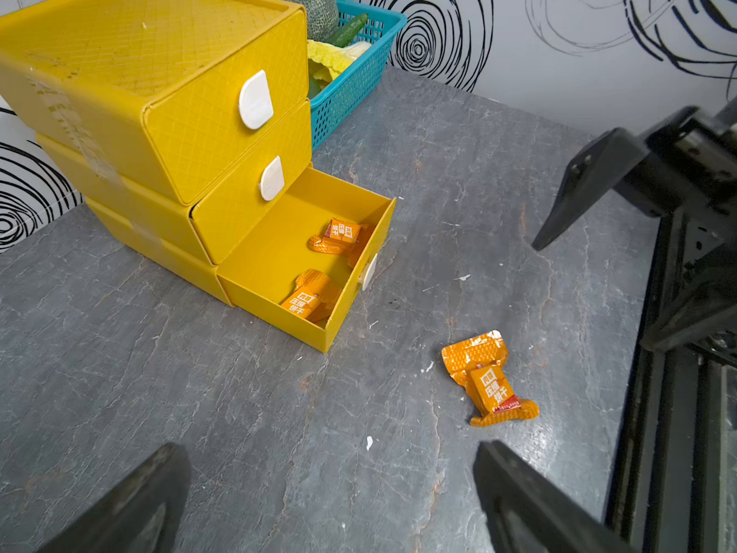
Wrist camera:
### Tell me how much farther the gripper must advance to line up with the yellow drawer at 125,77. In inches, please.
7.2

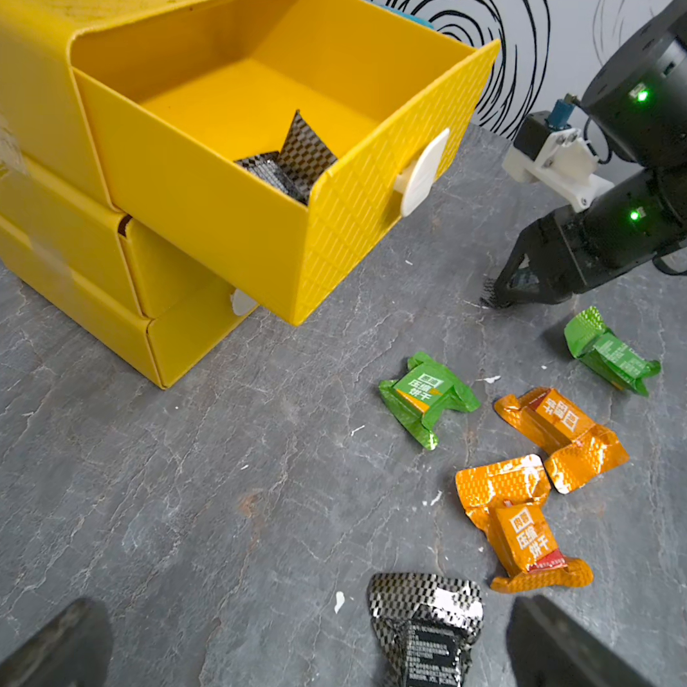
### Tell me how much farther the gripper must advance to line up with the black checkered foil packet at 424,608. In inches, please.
4.3

